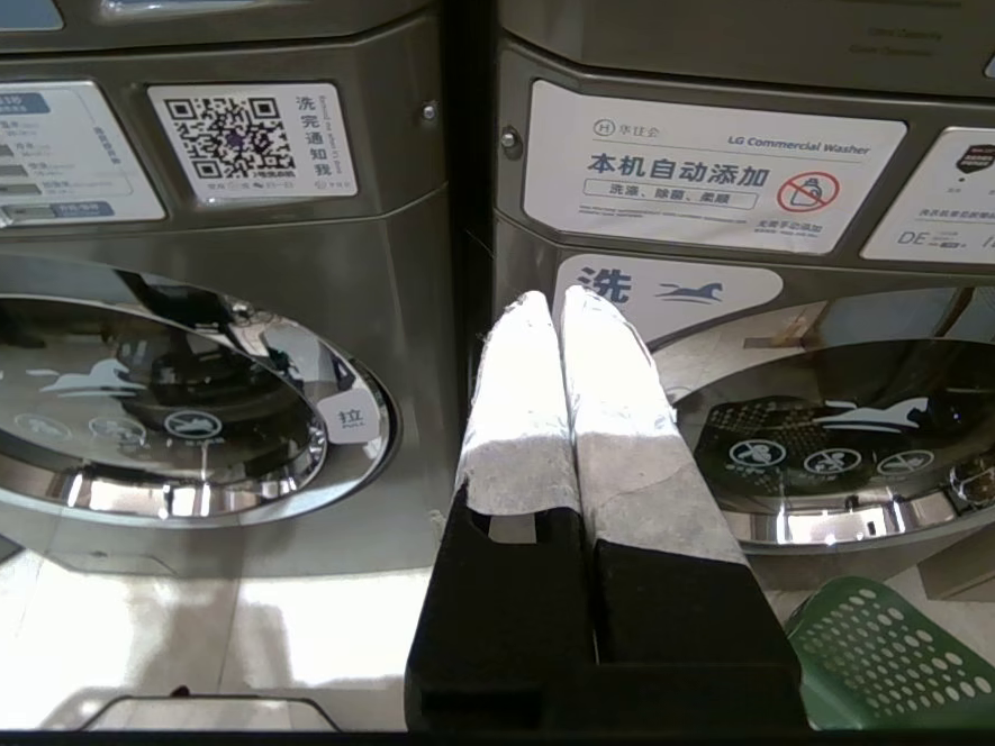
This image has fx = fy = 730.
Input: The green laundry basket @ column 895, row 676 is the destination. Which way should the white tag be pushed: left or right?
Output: right
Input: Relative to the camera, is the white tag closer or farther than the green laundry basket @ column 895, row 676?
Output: closer
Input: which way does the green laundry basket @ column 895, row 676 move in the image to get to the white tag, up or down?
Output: up
